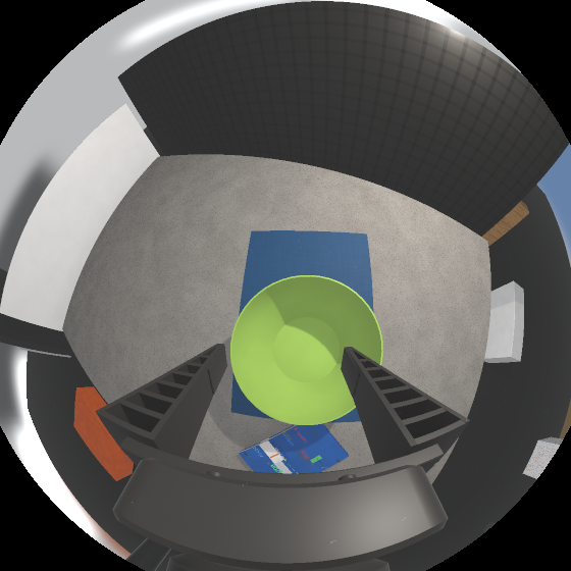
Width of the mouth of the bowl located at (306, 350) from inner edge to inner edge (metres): 0.215m
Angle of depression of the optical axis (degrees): 71°
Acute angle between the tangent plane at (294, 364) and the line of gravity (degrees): 90°
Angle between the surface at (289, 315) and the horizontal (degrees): 50°
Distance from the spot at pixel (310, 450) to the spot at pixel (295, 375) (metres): 0.154m
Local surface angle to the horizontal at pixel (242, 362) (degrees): 70°
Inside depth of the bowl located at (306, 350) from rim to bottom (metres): 0.088m
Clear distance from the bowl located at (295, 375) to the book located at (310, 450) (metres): 0.043m
